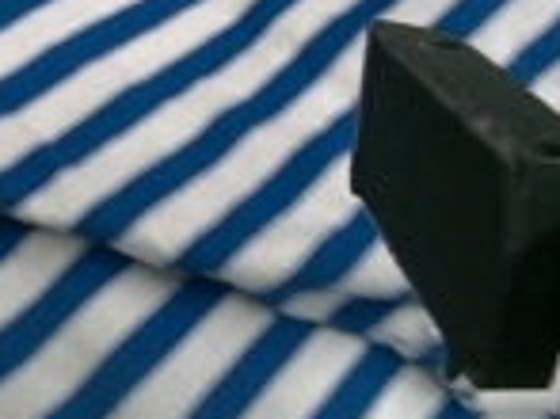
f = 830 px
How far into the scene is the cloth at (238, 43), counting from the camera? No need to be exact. 20 centimetres
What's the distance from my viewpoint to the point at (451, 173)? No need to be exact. 9 centimetres
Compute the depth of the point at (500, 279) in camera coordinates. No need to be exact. 9 centimetres
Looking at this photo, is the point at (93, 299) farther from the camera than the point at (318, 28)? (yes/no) No
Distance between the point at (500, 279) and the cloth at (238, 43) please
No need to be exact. 13 centimetres
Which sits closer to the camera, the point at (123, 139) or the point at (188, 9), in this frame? The point at (123, 139)
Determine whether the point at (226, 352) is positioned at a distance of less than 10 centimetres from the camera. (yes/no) No
